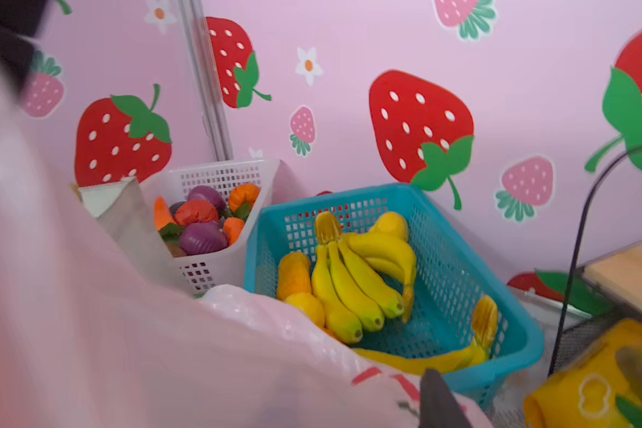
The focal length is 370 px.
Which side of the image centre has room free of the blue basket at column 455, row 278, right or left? left
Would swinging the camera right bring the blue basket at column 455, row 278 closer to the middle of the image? yes
